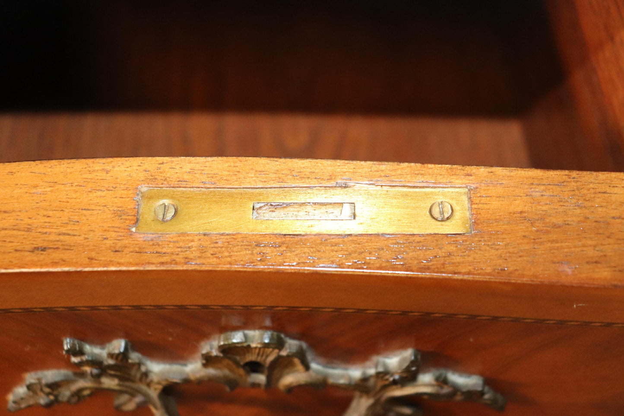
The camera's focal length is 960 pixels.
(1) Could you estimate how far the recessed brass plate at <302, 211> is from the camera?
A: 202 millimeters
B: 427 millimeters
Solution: A
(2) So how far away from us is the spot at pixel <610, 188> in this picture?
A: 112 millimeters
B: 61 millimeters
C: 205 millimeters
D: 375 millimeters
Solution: C
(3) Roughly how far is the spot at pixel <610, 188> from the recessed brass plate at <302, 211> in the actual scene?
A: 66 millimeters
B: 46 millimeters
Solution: A
